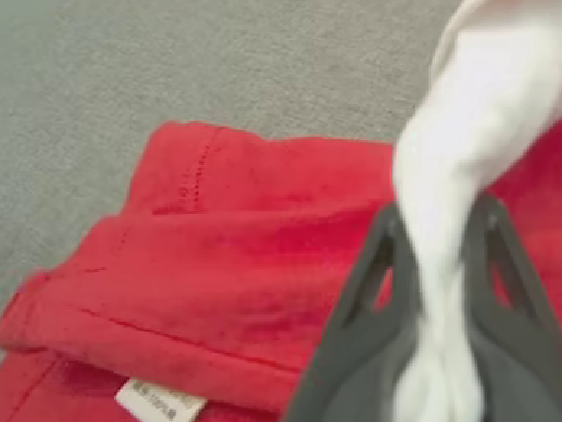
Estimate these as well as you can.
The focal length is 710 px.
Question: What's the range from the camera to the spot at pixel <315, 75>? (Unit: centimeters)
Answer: 28.8 cm

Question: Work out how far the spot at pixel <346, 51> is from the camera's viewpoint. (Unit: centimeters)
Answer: 29.1 cm

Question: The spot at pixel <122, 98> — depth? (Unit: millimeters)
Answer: 336 mm

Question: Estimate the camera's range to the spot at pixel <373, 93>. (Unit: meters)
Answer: 0.265 m

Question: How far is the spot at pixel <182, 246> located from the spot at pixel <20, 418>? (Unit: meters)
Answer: 0.081 m

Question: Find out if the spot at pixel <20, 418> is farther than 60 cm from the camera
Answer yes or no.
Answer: no

